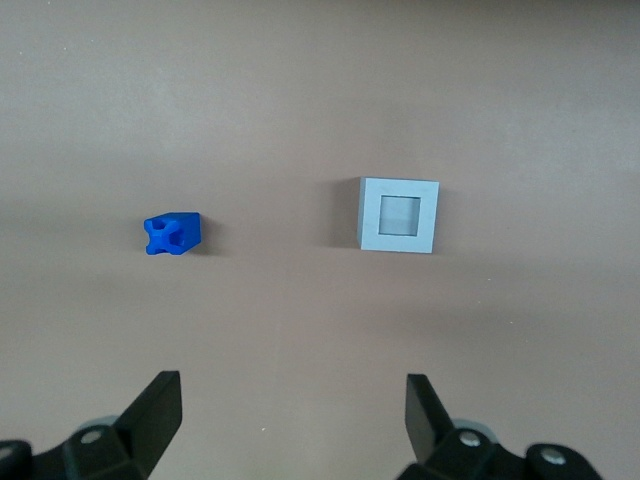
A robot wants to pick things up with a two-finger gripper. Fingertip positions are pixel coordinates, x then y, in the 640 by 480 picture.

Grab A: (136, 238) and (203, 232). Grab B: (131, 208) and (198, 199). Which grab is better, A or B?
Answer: A

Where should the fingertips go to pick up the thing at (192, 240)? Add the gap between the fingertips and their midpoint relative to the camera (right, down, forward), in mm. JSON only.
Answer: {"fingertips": [[165, 264], [175, 203]], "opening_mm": 82, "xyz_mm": [-201, -8, 501]}

